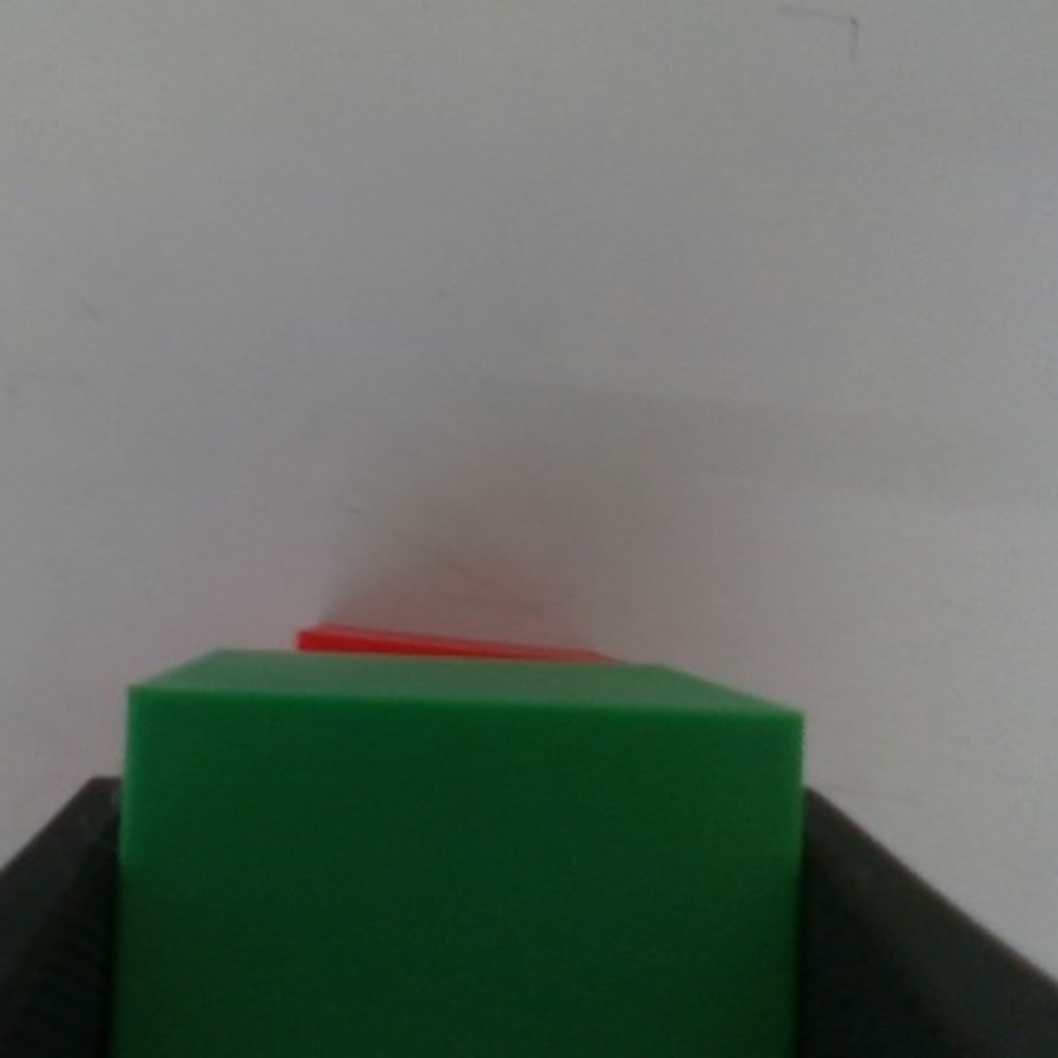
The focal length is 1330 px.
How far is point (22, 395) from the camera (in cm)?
23.0
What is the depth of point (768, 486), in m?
0.232
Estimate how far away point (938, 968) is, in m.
0.086
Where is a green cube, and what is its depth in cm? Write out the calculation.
Location: (465, 850)
Edge pixels: (121, 855), (797, 855)
Size in the image = 797 − 121 = 676 px
Physical size ≈ 5.3 cm
Distance = focal length × physical size ÷ size in the image = 1330 × 5.3 ÷ 676 = 10.4 cm
